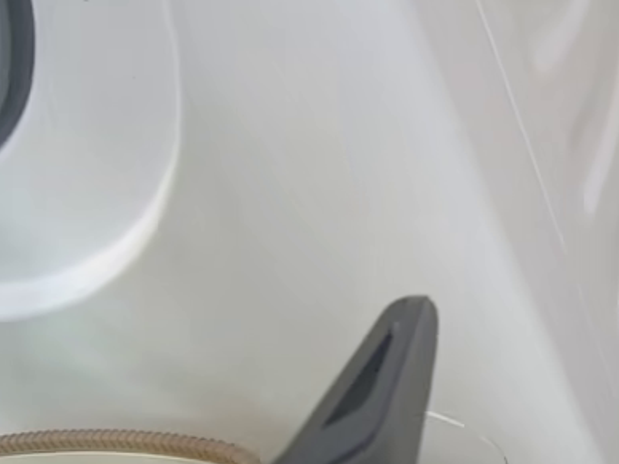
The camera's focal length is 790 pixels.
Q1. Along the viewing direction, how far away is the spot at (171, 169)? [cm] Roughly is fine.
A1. Roughly 32 cm

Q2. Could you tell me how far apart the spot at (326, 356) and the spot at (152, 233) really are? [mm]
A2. Roughly 91 mm

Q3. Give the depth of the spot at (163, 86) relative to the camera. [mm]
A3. Roughly 296 mm

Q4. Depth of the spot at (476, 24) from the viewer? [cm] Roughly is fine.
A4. Roughly 26 cm

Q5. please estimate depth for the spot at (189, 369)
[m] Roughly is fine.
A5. Roughly 0.42 m

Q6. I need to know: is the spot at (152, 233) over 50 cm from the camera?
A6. No

